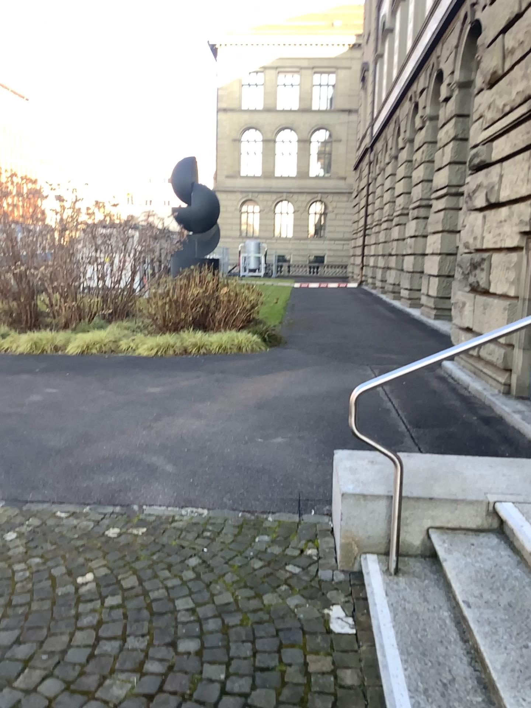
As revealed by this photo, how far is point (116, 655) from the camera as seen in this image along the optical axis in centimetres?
238

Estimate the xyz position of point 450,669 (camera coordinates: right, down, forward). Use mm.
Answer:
(691, 1198, 2170)

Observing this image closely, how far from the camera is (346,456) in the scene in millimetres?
3385

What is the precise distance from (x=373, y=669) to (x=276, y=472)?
219 cm

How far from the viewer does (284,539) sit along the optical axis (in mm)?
3424

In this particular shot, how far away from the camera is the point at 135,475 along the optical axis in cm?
438

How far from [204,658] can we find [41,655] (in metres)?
0.66

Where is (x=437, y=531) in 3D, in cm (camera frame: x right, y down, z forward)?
(87, 93, 294)

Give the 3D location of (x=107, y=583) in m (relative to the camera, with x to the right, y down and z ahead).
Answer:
(-0.78, 1.19, 2.93)

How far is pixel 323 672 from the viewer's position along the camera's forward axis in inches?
91.0

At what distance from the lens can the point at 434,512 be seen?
2.93 metres

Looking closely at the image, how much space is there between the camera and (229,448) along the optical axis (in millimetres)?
4938

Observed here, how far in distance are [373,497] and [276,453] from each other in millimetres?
1914

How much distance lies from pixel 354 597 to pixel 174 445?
2484 mm

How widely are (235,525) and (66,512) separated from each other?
112 cm

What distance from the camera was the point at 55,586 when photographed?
2900 millimetres

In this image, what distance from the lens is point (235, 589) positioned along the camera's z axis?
113 inches
